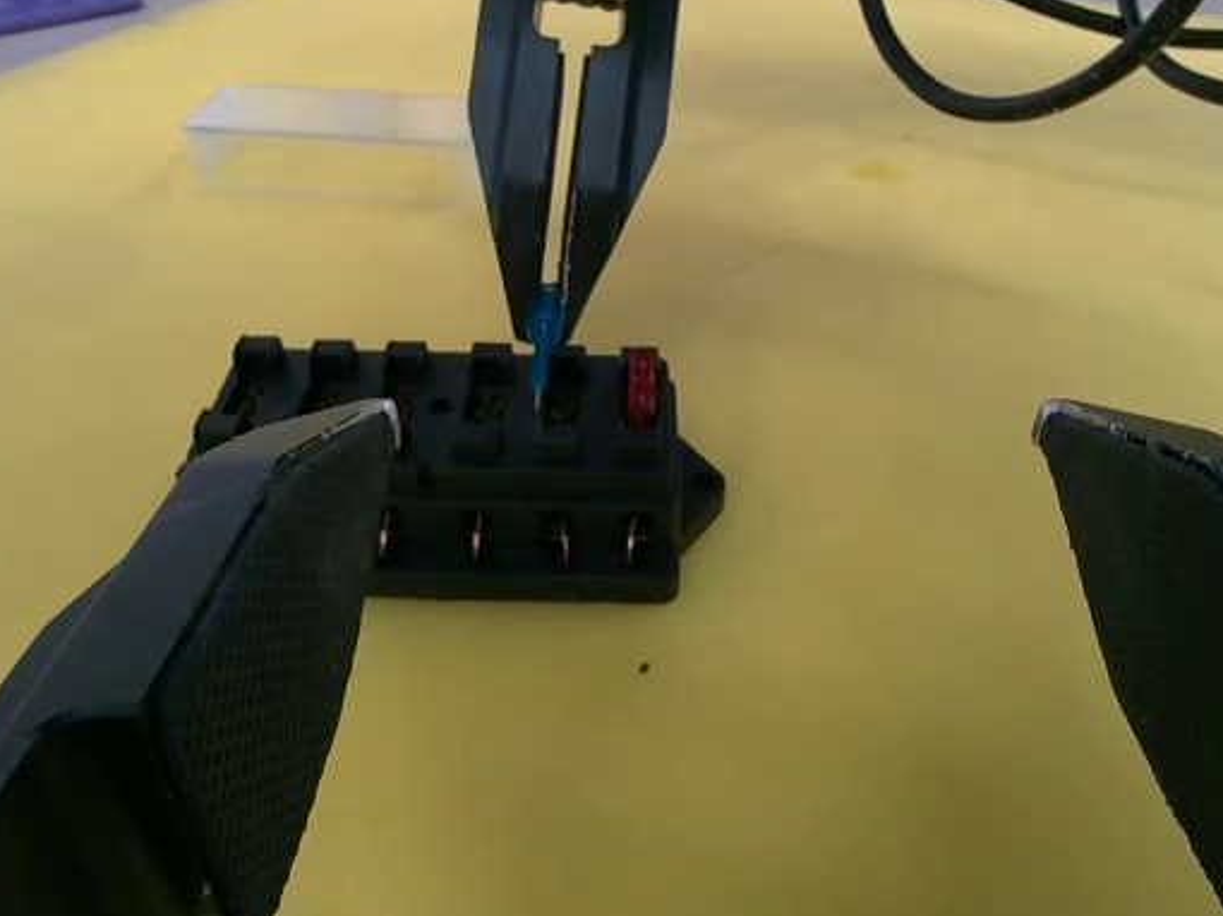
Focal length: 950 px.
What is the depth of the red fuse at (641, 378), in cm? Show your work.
Actual size ≈ 1.5 cm
Opposite edges: (641, 348), (641, 425)
Size in the image = 425 - 348 = 77 px
Distance = focal length * actual size / size in the image = 950 * 1.5 / 77 = 18.5 cm
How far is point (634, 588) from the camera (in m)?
0.174
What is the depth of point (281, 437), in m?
0.084
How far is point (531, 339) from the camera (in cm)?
18.6
